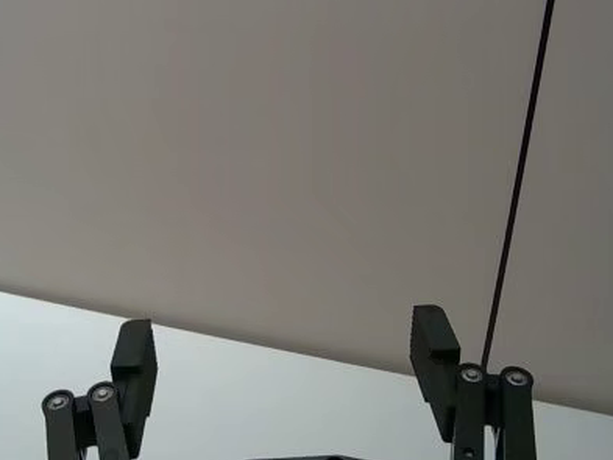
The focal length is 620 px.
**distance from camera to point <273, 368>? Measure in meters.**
0.461 m

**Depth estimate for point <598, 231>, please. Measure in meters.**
0.436 m

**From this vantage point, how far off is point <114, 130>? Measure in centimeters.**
48.4 cm

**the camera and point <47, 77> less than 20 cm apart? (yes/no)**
No

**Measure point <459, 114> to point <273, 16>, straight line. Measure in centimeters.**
14.9 cm

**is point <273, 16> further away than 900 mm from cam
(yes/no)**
No

